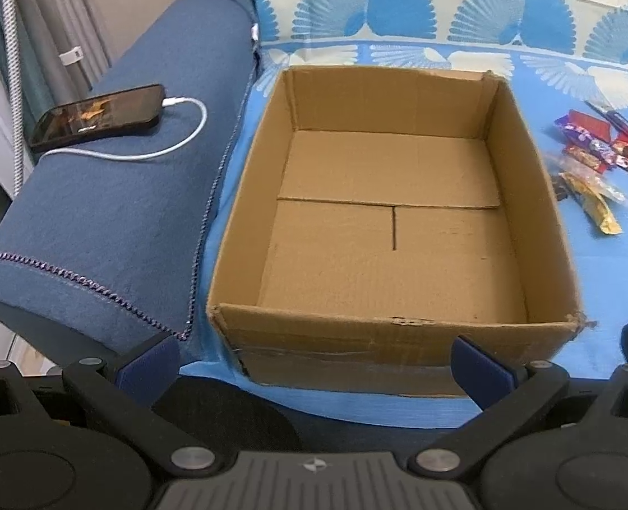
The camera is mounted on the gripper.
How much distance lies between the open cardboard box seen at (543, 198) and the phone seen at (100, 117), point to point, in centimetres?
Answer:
44.0 centimetres
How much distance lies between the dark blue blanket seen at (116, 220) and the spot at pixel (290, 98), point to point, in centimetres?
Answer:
27.5 centimetres
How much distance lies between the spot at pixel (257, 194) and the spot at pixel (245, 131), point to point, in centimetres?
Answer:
23.6 centimetres
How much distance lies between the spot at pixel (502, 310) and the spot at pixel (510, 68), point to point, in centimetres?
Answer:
50.9 centimetres
